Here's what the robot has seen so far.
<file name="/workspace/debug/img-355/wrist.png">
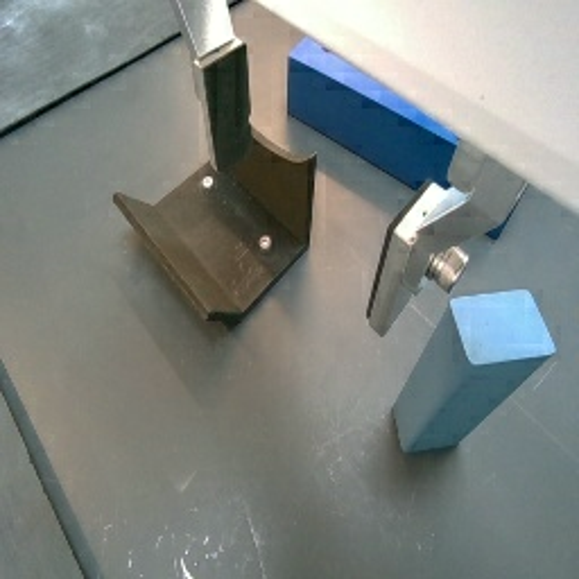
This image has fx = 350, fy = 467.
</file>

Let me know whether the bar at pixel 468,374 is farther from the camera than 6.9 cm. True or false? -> true
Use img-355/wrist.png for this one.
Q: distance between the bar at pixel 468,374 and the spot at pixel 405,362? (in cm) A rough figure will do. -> about 10 cm
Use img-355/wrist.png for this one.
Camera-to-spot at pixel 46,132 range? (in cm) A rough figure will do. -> about 37 cm
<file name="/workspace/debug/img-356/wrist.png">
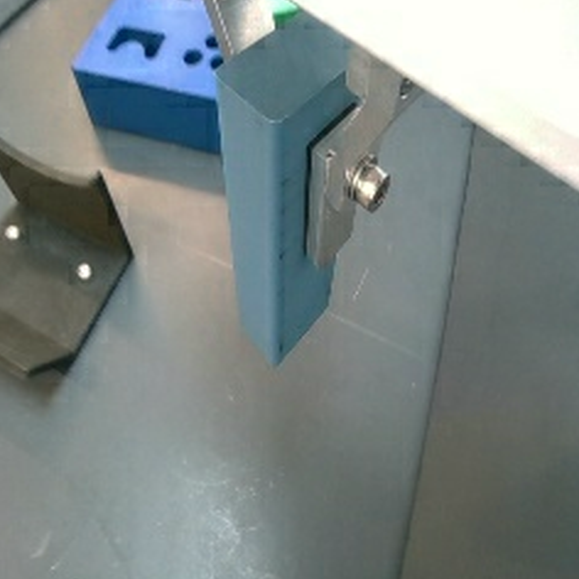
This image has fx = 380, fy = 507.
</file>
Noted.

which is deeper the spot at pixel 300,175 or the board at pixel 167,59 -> the board at pixel 167,59
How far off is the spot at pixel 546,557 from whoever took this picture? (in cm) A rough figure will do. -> about 18 cm
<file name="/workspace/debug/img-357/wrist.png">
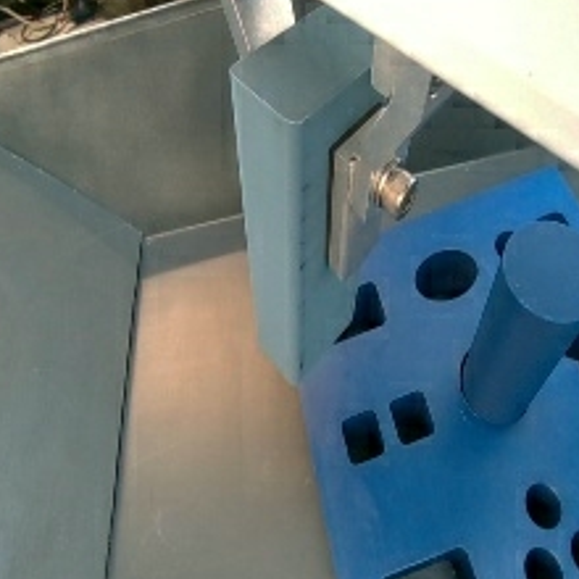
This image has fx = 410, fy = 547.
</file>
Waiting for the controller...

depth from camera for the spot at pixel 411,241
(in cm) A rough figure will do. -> about 31 cm
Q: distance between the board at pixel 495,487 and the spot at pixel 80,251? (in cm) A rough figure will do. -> about 36 cm
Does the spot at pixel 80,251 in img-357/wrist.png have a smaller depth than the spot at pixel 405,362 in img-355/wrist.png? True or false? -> false
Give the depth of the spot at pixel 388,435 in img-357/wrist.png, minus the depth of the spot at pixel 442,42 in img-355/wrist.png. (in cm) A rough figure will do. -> 20 cm
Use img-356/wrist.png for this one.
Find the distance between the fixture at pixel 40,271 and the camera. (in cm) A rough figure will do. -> about 30 cm
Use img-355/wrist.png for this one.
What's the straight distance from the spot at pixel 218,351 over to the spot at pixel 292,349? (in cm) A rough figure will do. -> about 6 cm
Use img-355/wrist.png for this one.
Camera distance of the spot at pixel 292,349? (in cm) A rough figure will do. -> about 26 cm
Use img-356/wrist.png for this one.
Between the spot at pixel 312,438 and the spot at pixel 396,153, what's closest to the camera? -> the spot at pixel 312,438
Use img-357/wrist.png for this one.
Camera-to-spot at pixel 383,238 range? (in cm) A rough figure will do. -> about 32 cm
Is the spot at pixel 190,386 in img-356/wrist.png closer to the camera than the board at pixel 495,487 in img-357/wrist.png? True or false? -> false
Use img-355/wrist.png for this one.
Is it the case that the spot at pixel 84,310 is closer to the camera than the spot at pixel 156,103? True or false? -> true
